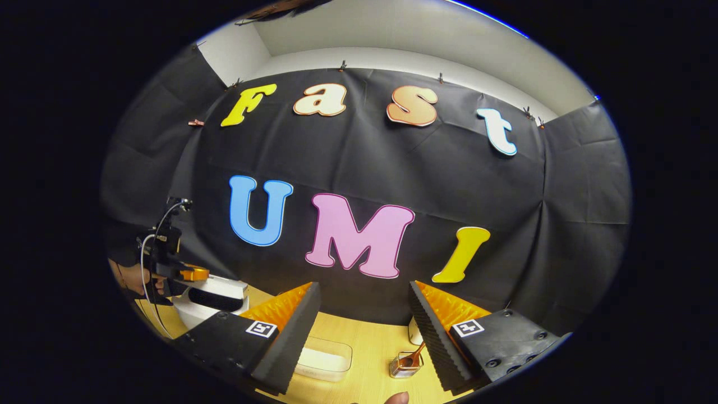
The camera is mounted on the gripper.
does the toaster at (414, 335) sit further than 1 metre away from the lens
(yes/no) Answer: No
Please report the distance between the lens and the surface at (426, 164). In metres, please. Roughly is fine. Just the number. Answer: 0.61
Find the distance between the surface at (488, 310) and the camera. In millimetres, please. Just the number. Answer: 554
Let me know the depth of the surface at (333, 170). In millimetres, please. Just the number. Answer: 637
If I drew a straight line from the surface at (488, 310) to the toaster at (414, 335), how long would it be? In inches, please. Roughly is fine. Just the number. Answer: 15
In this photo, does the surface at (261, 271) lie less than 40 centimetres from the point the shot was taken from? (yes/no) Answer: No
